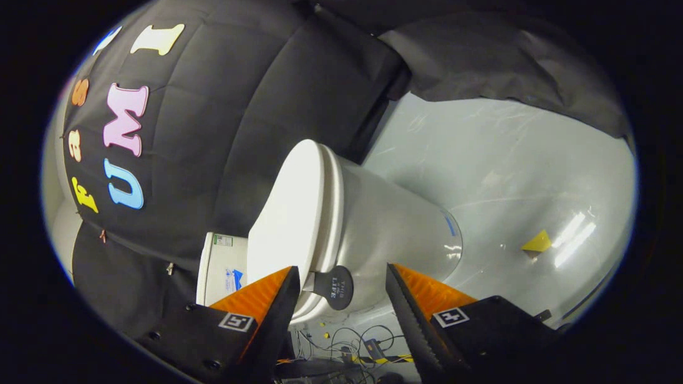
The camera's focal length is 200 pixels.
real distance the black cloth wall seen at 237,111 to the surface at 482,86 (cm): 88.9
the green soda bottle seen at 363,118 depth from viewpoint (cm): no green soda bottle in this image
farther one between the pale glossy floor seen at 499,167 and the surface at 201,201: surface at 201,201
